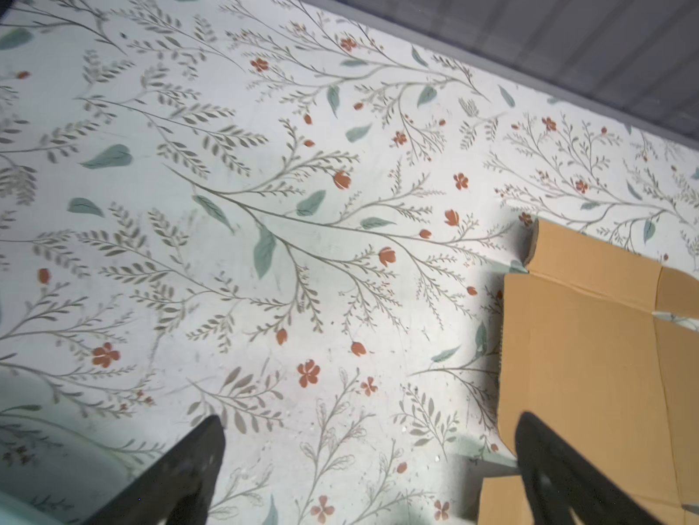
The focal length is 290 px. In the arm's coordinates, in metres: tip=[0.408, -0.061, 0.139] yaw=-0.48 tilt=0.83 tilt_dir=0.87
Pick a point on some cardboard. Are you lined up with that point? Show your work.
Cardboard: at (607, 363)
Spot straight below the gripper: (328, 397)
Gap right in the picture ≈ 0.253 m
Gap up in the picture ≈ 0.021 m
Picture right, in the arm's axes = (cos(yaw), sin(yaw)) = (cos(-0.48), sin(-0.48)) = (0.887, -0.462)
Picture up, in the arm's axes = (-sin(yaw), cos(yaw)) = (0.462, 0.887)
Move = gap right × picture right + gap up × picture up = 0.253 × (0.887, -0.462) + 0.021 × (0.462, 0.887) = (0.234, -0.098) m
Goal = tip + move = (0.408, -0.061) + (0.234, -0.098) = (0.642, -0.159) m
Distance to move = √(0.234² + (-0.098)²) = 0.254 m
Lined up (within 0.02 m)? 0.254 ≥ 0.02, so no
